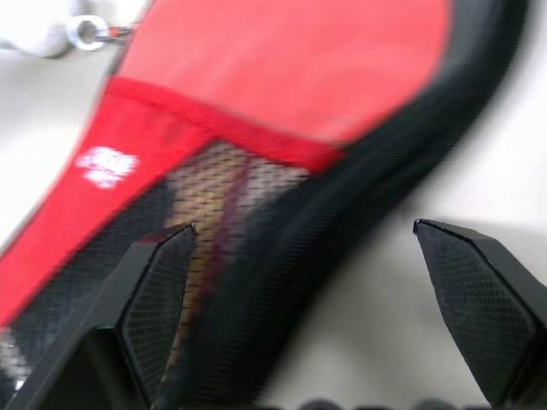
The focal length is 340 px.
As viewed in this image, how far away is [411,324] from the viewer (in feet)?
0.316

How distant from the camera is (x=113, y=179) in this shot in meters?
0.124

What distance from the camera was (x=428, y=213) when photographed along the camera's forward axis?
10.7 centimetres

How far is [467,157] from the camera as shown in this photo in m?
0.110

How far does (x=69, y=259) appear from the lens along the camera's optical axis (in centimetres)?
11.8

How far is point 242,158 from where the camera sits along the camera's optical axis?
114 millimetres

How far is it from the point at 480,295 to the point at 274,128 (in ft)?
0.249

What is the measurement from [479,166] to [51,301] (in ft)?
0.492

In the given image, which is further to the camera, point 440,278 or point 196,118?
point 196,118

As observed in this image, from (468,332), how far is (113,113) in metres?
0.139

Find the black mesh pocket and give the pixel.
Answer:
(217,201)

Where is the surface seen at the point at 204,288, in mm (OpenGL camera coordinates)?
(-20, -26, -103)

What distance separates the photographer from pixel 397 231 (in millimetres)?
107

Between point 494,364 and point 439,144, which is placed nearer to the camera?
point 494,364

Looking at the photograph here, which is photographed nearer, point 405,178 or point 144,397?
point 144,397

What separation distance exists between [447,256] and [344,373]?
0.145 feet

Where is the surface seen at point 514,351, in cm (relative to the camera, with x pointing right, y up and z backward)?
(4.6, -2.7, -6.2)

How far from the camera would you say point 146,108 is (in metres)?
0.130
